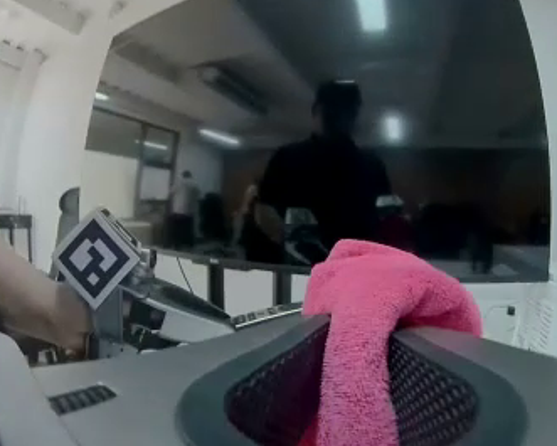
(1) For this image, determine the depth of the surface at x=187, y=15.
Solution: Roughly 60.7 cm.
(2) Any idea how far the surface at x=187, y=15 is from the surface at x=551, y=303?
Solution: roughly 107.9 cm
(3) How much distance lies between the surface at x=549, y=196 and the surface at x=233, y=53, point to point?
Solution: They're about 70.0 cm apart.
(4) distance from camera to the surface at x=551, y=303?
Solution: 25.4 cm, roughly.
